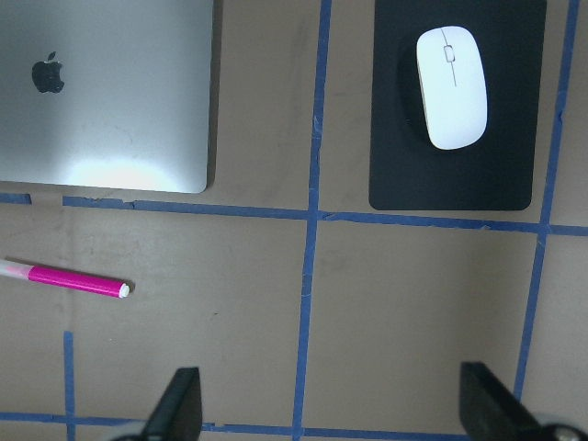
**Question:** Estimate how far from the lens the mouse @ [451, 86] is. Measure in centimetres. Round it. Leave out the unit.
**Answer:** 39

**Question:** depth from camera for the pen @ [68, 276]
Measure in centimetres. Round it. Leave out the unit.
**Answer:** 43

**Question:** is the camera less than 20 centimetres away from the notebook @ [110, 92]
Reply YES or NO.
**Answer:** NO.

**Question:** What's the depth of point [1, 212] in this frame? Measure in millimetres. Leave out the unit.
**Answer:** 428

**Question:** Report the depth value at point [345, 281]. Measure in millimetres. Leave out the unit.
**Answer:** 443

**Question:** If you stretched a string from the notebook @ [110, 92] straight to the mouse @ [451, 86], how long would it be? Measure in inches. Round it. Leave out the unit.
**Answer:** 13

